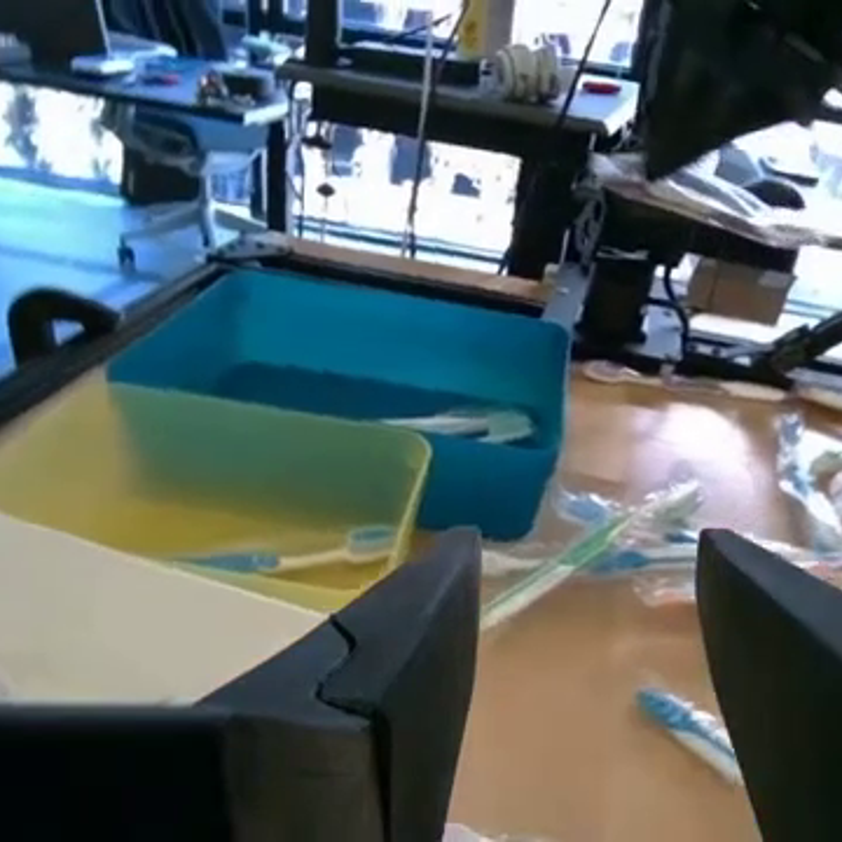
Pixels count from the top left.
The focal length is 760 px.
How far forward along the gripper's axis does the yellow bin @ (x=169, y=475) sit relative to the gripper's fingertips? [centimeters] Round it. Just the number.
29
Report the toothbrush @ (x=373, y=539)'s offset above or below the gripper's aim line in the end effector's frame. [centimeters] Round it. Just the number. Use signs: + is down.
14
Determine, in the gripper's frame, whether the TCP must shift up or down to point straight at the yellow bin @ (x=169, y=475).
down
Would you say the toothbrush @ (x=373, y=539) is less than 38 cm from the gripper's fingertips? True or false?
true
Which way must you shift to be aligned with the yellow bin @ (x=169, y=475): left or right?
left
